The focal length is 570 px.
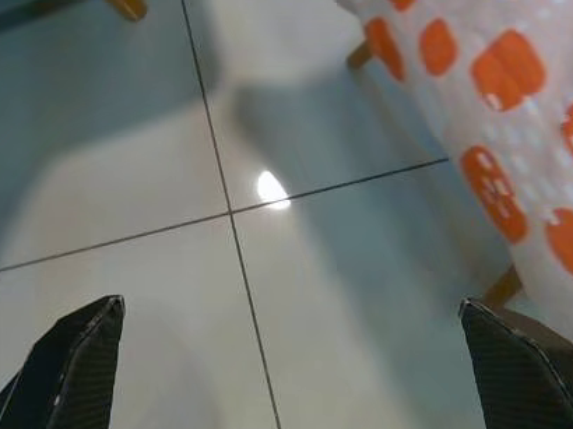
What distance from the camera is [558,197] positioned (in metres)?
0.270

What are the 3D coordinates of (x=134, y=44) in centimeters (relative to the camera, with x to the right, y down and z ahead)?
(-23.4, -26.0, 86.5)

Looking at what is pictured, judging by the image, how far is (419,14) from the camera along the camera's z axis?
0.317 meters

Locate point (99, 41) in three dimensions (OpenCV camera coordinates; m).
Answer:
(-0.292, -0.269, 0.875)

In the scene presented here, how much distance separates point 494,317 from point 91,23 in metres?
0.913

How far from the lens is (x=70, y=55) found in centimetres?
87.6

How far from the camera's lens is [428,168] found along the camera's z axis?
0.772m

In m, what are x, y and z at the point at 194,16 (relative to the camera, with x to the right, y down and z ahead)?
(-0.141, -0.301, 0.870)

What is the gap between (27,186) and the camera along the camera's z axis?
0.825 m

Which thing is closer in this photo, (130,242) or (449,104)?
(449,104)

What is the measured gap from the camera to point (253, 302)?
28.72 inches

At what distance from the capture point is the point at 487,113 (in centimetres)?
29.2

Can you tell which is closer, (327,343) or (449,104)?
(449,104)

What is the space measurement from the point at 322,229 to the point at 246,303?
13.8cm

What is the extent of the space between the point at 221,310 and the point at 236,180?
0.590ft

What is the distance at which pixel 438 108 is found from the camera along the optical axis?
32.6cm

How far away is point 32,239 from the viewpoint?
79.5 centimetres

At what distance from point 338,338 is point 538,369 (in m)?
0.640

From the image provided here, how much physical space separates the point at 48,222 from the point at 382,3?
62.8 cm

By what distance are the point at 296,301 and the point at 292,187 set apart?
15.4 centimetres
